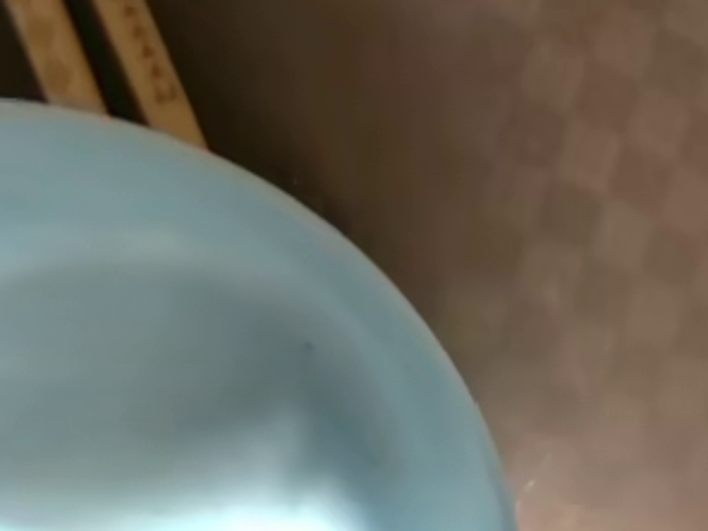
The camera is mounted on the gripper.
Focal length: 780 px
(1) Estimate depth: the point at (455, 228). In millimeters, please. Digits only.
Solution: 152
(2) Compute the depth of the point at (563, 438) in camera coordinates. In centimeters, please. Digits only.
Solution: 15.3
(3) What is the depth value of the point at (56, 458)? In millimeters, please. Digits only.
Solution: 128
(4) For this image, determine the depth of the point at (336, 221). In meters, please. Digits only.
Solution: 0.150
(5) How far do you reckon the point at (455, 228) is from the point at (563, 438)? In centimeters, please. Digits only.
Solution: 4.8
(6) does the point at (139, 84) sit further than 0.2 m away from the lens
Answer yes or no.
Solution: No.
